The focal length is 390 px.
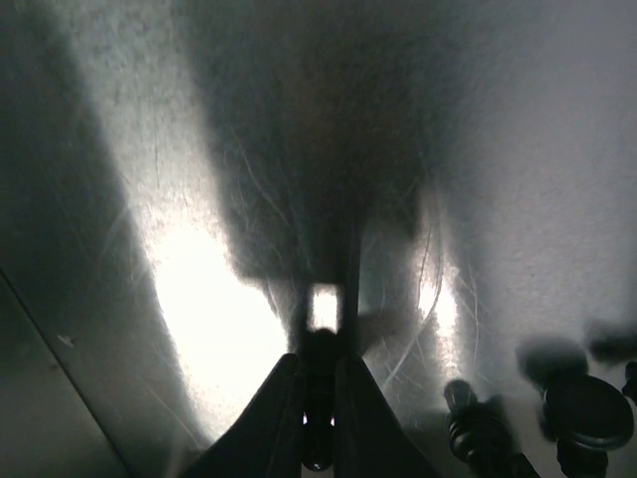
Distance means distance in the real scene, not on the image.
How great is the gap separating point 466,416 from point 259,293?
68 millimetres

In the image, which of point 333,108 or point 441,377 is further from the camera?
point 441,377

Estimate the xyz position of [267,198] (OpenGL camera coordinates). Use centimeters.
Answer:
(-1.1, 0.8, -8.5)

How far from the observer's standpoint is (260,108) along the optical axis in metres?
0.08

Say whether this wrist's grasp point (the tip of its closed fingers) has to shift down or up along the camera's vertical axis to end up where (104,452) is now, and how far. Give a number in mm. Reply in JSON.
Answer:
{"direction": "down", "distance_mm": 37}

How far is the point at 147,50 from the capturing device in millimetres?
74

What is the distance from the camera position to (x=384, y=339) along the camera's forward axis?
100 millimetres

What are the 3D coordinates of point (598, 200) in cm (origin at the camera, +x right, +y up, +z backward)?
(6.0, 0.8, -8.2)

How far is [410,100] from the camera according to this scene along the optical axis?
0.08m

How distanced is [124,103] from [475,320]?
3.68 inches

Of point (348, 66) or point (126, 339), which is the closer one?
point (348, 66)

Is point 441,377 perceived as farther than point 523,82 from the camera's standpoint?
Yes

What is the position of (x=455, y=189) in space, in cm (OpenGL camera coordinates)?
(2.9, 1.0, -8.3)

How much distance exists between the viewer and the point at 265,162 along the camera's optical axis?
0.269 feet

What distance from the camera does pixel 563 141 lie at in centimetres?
7.8

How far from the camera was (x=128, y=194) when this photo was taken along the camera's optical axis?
0.283 ft

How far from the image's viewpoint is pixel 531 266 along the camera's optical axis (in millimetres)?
90

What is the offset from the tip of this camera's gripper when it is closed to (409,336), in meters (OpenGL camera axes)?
(0.022, 0.007, -0.004)

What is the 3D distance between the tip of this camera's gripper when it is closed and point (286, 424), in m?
0.04

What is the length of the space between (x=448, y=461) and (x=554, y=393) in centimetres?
4.0

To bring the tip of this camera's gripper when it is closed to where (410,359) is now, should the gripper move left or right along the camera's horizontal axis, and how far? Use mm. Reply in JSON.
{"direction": "right", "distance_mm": 23}

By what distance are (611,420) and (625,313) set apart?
0.083ft

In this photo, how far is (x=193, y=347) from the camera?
104 millimetres

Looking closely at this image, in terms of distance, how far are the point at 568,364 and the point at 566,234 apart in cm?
3.8

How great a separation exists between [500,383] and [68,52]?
12.7 cm
